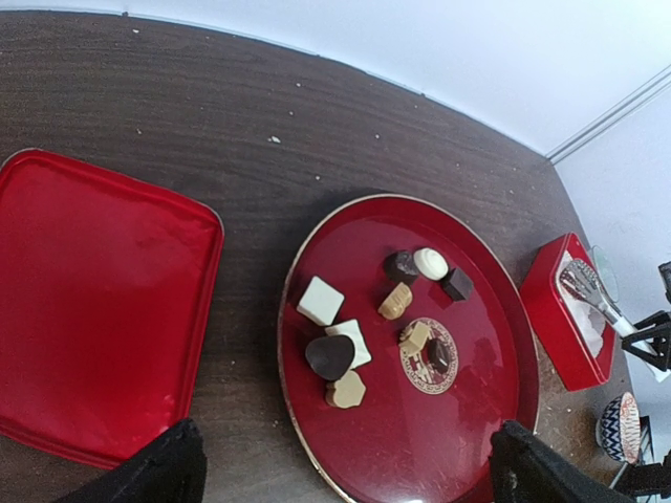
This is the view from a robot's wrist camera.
Operator: For someone behind the camera facing the same way, is the red lid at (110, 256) on their left-hand side?
Robot: yes
Operator: In an image editor, if I drag the gripper horizontally until it overlaps the red lid, which direction, right or left, do I drag?
Robot: left
